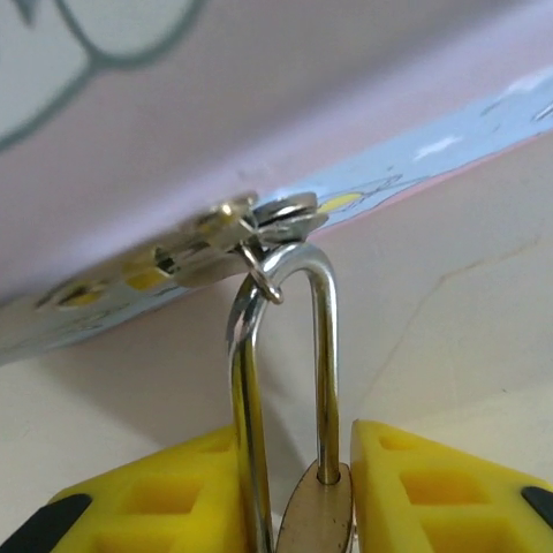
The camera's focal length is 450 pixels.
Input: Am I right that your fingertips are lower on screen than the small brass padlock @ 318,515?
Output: no
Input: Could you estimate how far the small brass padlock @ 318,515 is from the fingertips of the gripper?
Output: approx 1.4 centimeters
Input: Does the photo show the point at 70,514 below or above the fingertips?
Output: below
